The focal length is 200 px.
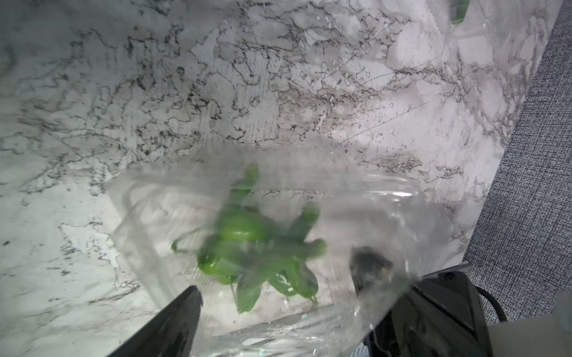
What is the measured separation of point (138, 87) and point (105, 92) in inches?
0.73

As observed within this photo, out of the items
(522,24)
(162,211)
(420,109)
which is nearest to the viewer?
(162,211)

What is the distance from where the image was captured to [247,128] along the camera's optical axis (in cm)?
17.3

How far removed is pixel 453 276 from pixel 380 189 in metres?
0.140

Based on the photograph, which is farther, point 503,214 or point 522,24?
point 503,214

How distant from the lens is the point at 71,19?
113 mm

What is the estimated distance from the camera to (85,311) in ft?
0.508

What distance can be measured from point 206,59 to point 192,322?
0.508 ft

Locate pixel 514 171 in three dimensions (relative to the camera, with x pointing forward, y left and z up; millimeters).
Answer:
(472, -529, 23)

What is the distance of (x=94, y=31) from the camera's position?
11.8cm

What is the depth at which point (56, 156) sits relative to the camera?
125 millimetres

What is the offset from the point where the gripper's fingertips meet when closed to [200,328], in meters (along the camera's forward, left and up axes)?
(0.111, 0.094, -0.092)

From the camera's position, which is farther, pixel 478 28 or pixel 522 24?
pixel 522 24

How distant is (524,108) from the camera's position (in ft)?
1.388

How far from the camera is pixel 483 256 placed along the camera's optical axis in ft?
1.687

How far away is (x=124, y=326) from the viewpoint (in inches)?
6.72

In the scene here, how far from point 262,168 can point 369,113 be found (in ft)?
0.458

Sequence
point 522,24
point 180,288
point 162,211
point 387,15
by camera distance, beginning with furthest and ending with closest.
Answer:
point 522,24 > point 387,15 > point 180,288 > point 162,211

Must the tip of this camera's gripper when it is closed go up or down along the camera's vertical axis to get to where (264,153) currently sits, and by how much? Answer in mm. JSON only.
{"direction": "up", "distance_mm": 74}

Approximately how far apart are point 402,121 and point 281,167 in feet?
0.580

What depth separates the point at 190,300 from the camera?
0.282 ft

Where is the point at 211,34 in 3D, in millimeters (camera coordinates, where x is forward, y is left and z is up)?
(143, 58, 99)

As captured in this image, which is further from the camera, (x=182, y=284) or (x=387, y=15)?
(x=387, y=15)

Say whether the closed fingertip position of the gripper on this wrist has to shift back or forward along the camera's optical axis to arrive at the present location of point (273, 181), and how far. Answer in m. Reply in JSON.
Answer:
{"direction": "forward", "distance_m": 0.103}

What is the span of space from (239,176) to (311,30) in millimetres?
137

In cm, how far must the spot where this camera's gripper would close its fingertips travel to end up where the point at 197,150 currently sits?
12.4

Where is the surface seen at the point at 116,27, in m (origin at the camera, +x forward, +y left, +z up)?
(0.122, 0.106, 0.088)
